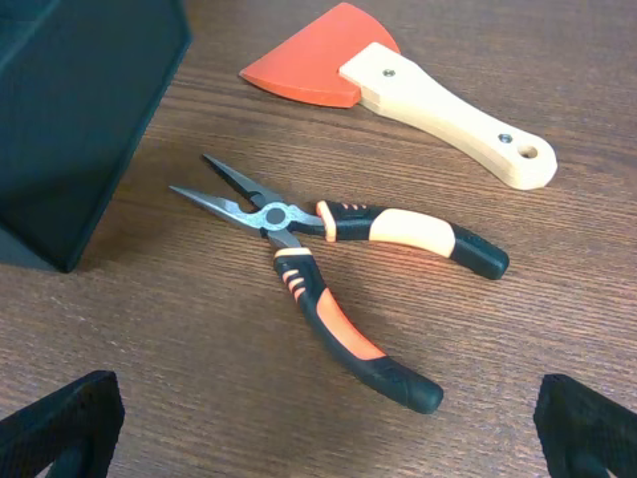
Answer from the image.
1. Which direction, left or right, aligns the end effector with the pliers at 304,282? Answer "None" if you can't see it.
left
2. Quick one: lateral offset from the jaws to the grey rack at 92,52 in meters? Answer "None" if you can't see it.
None
